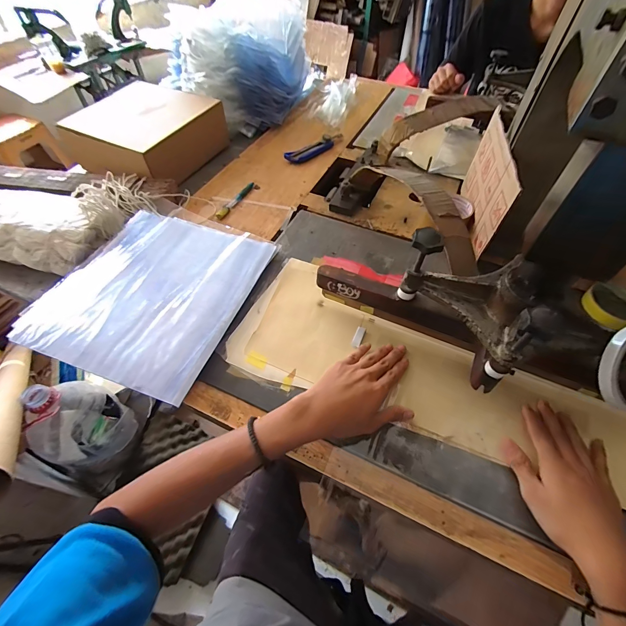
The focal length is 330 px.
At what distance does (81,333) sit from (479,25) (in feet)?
4.599

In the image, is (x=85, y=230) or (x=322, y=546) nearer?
(x=85, y=230)

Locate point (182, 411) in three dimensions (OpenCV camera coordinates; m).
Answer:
(-0.497, 0.376, 1.255)

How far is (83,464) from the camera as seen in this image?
102.8 centimetres

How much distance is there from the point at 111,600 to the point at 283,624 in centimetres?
28.8

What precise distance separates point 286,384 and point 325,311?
13.0 centimetres

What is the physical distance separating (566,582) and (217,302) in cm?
51.5

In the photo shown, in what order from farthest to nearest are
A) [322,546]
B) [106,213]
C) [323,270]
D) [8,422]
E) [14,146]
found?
[14,146], [322,546], [8,422], [106,213], [323,270]

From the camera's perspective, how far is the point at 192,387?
43.3cm

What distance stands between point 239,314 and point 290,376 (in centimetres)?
12.8

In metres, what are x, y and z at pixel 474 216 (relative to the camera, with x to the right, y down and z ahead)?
(0.285, -0.171, 0.593)

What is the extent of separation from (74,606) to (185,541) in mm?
931

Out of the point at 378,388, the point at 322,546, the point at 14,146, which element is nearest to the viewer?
the point at 378,388

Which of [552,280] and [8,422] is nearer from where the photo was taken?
[552,280]

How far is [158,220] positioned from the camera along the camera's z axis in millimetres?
619

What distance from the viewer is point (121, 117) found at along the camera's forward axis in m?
0.774

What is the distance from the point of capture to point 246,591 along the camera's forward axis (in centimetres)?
51.0

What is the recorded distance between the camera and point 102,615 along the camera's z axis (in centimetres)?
25.0

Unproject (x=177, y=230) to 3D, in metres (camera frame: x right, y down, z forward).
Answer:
(-0.249, -0.151, 0.607)

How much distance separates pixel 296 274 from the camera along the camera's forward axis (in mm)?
561

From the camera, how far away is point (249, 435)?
0.355 meters

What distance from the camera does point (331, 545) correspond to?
1061 mm

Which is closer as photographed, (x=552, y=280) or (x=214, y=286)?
(x=552, y=280)
